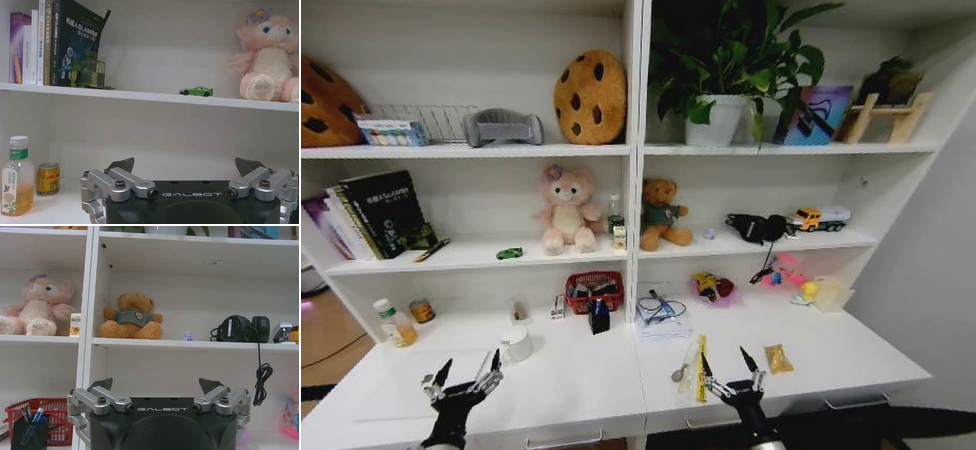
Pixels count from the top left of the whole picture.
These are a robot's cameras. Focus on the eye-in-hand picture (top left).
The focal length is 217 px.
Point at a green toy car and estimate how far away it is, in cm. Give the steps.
Location: (196, 91)
Endpoints: (179, 91), (213, 91)
Span in pixels = 213 - 179 = 34 px
True span ≈ 8.3 cm
Depth = focal length × true span / span in pixels = 217 × 8.3 / 34 = 53.0 cm
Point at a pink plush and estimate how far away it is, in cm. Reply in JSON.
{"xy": [275, 60], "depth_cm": 57.1}
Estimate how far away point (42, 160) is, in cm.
79.2
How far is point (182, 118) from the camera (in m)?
0.75
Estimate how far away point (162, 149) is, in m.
0.77
